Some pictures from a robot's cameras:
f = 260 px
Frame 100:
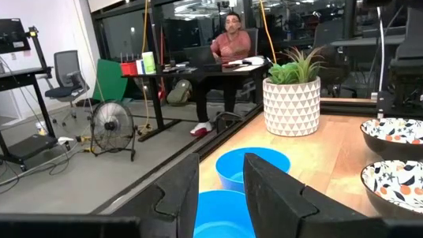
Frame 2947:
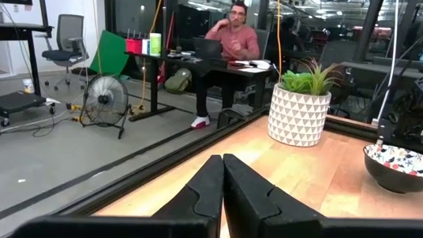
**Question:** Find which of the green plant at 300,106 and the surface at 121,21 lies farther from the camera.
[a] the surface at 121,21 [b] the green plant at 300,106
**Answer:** a

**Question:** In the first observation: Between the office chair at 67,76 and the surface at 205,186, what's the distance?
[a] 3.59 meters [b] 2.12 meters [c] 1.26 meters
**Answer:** a

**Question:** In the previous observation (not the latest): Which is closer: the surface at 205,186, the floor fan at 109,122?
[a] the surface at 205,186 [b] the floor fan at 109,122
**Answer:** a

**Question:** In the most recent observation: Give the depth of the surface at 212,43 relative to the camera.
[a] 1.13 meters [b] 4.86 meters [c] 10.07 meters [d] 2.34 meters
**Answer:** d

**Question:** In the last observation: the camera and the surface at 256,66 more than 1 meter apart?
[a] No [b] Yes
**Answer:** b

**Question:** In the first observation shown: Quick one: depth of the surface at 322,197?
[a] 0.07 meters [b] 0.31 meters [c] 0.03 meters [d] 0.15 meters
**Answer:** a

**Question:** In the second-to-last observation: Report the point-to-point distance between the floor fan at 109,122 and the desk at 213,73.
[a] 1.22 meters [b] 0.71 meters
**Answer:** a

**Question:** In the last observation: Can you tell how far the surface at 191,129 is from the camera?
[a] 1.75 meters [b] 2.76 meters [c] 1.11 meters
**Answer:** b

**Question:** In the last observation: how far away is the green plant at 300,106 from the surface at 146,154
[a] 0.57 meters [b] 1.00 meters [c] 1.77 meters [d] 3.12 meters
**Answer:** c

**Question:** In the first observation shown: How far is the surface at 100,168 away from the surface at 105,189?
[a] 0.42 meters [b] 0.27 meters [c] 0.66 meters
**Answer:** a

